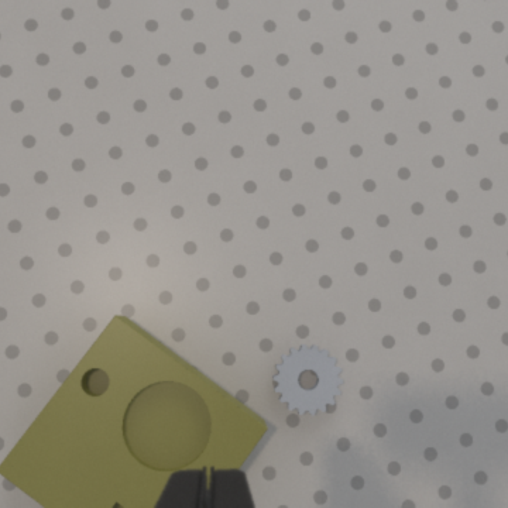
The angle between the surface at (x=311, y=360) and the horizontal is 0°.
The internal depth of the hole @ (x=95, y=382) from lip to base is 1.1 cm.
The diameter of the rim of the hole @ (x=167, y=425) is 4.5 cm.
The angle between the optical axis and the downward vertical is 7°.
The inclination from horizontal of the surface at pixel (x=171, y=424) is 0°.
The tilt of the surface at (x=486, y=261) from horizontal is 0°.
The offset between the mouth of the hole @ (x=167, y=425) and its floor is 0.6 cm.
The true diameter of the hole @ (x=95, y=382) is 1.4 cm.
